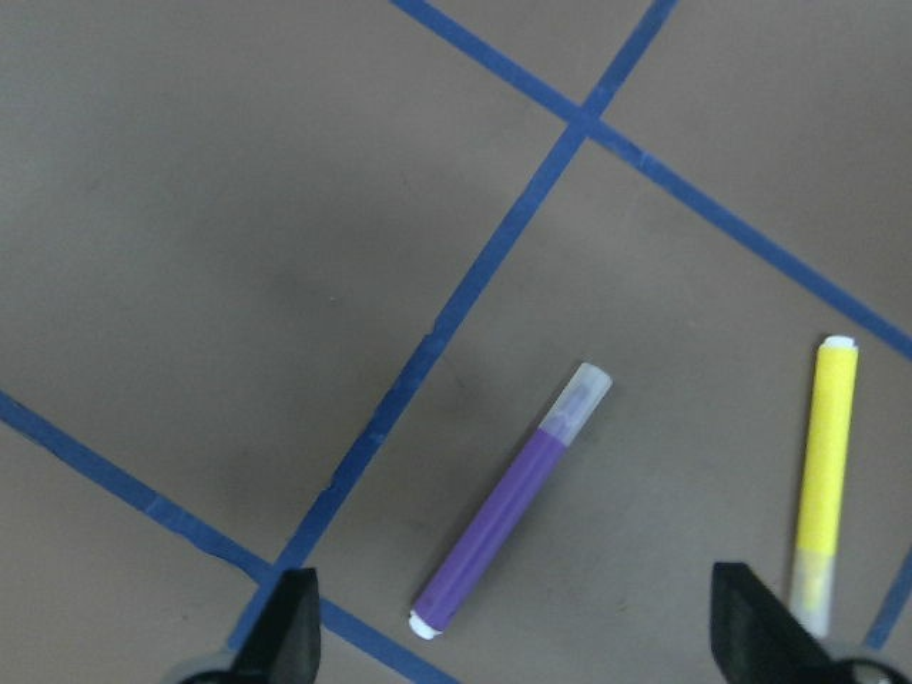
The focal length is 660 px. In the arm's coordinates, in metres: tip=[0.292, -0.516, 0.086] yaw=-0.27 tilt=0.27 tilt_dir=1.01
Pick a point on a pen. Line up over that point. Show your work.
Pen: pixel (510, 516)
Where the gripper would land: (475, 528)
Gap right in the image ≈ 0.014 m
Gap up in the image ≈ 0.004 m
Image right, in the arm's axes = (cos(yaw), sin(yaw)) = (cos(-0.27), sin(-0.27)) = (0.964, -0.267)
Image up, in the arm's axes = (-sin(yaw), cos(yaw)) = (0.267, 0.964)
Move = gap right * image right + gap up * image up = 0.014 * (0.964, -0.267) + 0.004 * (0.267, 0.964) = (0.015, 0.000) m
New position = tip + move = (0.292, -0.516) + (0.015, 0.000) = (0.307, -0.516) m
Distance to move = sqrt(0.015^2 + 0.000^2) = 0.015 m
Already lined up (within 0.02 m)? 0.015 < 0.02, so yes
